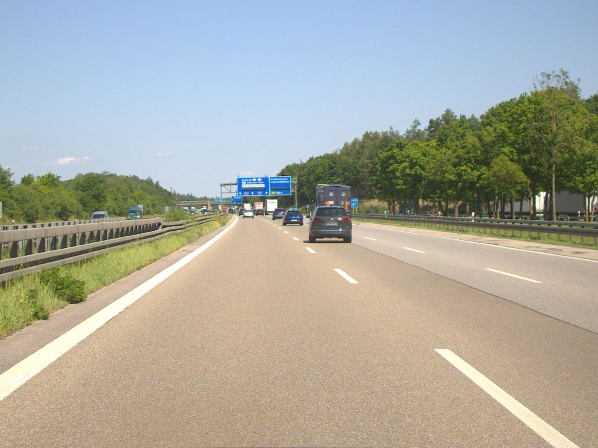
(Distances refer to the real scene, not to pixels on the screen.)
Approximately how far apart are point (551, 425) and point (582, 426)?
0.21 metres

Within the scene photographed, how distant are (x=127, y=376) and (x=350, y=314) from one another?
6.82 m

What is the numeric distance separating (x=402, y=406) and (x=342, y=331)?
561 cm

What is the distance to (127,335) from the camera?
47.8 ft

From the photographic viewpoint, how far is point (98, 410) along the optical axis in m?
9.23

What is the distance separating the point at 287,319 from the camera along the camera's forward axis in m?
16.8

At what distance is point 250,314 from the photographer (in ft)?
57.2

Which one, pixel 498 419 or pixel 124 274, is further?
pixel 124 274

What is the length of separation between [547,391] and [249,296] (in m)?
10.7

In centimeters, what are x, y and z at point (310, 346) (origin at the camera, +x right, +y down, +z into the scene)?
(12, 129, 1362)

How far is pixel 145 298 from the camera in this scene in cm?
2048

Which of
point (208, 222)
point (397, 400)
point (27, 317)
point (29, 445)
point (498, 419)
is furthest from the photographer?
point (208, 222)

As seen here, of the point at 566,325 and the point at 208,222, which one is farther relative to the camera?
the point at 208,222

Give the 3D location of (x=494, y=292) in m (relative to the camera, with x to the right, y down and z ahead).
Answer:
(3.35, 1.16, 22.04)

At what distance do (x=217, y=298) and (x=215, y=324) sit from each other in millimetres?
4511

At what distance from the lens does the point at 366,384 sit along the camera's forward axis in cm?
1074

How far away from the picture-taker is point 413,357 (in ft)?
41.1

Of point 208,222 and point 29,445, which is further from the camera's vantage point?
point 208,222

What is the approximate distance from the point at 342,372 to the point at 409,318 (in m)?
5.47

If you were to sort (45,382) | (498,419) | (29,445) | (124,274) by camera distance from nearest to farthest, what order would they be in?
(29,445), (498,419), (45,382), (124,274)

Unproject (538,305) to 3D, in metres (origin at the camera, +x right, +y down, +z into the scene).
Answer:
(3.54, 1.20, 19.01)

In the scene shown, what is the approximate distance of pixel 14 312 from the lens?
14831 mm

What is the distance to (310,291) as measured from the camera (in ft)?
72.0
